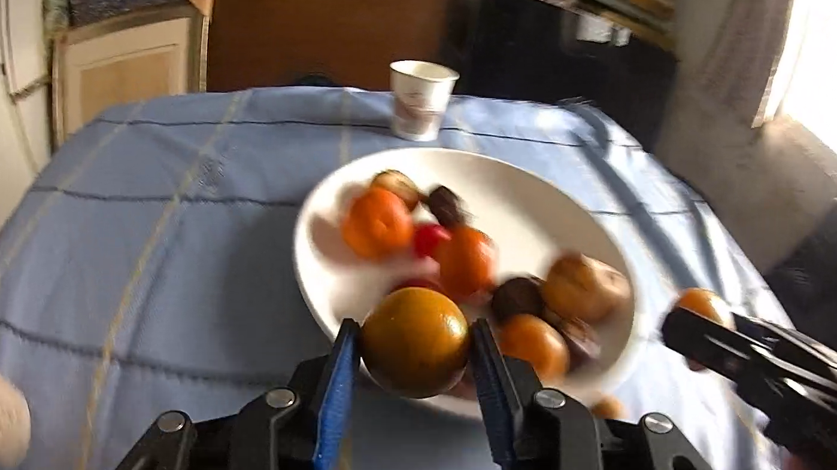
Answer farther or closer: relative to the camera, which way must the paper cup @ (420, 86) move to reach the orange @ (377, 226)?
Closer
Is the orange @ (377, 226) too wide for the fingers, given they open to 28 millimeters? True or false?
True
relative to the paper cup, is the orange @ (377, 226) down or up in the photo
Down
